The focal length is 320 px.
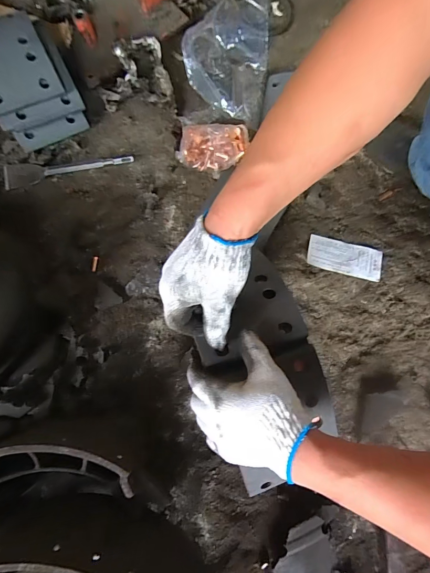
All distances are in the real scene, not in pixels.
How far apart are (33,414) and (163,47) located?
75.7cm

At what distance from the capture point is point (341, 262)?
0.58 metres

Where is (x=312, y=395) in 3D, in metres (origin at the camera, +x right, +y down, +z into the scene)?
(0.119, 0.134, 0.366)

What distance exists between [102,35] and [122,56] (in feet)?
0.28

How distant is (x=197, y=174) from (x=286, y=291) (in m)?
0.36

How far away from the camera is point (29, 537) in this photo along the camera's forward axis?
0.37m

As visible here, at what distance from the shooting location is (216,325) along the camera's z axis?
1.122 ft

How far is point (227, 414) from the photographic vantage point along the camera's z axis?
0.31 m

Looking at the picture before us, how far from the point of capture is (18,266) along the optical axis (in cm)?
56.4

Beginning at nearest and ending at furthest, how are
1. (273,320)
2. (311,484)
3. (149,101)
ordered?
(311,484) → (273,320) → (149,101)

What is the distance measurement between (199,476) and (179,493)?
0.04 m

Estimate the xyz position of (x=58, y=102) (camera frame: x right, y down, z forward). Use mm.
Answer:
(-279, -327, 678)

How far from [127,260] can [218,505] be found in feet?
1.45

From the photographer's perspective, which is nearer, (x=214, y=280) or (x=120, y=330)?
(x=214, y=280)

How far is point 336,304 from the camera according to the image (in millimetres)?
565

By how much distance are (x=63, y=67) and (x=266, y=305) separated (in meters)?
0.61

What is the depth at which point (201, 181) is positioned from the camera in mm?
662

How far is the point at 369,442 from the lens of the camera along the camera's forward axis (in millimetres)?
473

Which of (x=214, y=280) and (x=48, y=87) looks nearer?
(x=214, y=280)

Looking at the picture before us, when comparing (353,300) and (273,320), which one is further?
(353,300)

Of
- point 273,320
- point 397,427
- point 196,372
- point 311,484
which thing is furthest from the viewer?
point 397,427

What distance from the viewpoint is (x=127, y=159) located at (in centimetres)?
68.2

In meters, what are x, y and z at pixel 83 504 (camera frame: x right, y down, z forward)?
(-0.179, 0.305, 0.427)
